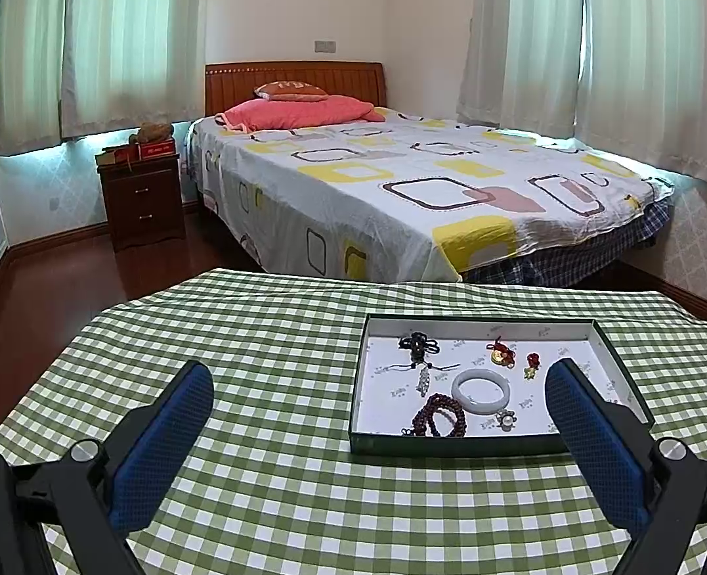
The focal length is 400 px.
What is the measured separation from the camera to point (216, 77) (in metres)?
2.163

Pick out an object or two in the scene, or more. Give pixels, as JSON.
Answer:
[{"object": "dark red bead bracelet", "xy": [440, 416]}]

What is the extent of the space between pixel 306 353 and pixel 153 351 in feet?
0.716

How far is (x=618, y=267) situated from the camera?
1704mm

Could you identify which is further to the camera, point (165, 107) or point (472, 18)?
point (165, 107)

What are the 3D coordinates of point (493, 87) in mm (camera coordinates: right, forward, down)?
(768, 1951, -1104)

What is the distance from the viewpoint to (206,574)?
25.5cm

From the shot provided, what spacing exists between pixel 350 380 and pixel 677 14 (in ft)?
6.136

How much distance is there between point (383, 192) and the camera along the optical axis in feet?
2.983

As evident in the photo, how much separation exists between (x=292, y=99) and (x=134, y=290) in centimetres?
136.5

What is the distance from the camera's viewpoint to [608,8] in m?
1.236

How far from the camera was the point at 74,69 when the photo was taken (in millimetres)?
1578

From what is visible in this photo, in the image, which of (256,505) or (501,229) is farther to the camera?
(501,229)

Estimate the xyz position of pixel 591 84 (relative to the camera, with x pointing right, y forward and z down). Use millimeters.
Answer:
(1108, 1476, -933)

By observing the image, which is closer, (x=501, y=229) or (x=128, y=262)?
(x=501, y=229)

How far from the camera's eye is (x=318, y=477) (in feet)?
1.166

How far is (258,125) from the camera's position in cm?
198.5

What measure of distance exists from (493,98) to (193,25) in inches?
70.72
